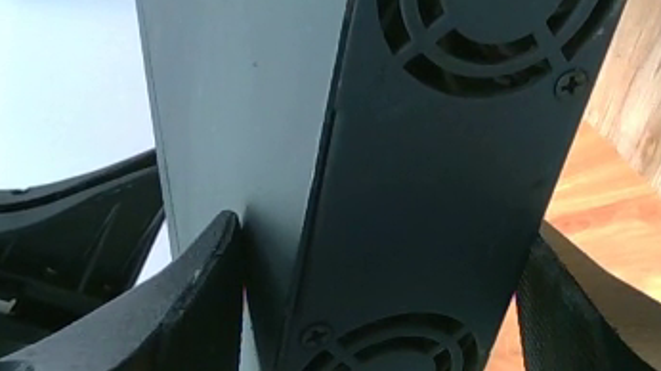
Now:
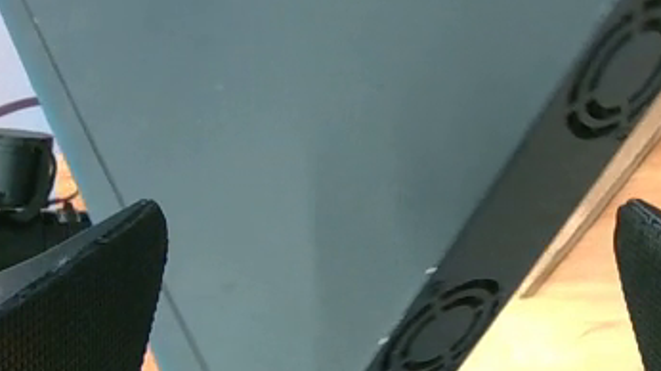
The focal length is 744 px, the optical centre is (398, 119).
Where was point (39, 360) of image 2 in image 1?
on the gripper
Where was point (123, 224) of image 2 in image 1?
on the gripper
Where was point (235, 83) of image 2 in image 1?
[205, 85]
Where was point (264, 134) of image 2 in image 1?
[216, 141]
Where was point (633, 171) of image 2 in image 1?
out of view
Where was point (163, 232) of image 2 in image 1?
on the gripper
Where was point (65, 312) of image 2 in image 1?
on the gripper
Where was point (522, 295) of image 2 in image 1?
out of view
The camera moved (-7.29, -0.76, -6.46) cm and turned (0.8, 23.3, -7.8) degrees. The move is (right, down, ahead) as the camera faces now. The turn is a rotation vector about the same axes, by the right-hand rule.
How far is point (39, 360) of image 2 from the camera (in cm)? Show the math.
Match in image 1: it moves with the camera, so can't triangulate
Depth ≈ 9.8 cm
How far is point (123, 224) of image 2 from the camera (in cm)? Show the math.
Match in image 1: it moves with the camera, so can't triangulate
Depth ≈ 12.9 cm
